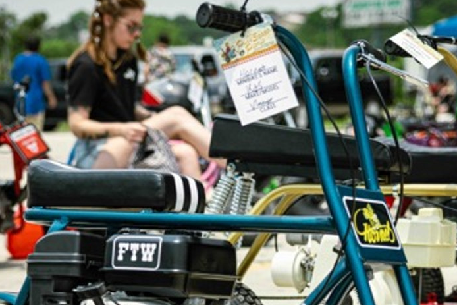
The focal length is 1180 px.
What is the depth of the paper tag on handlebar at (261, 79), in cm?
351.4
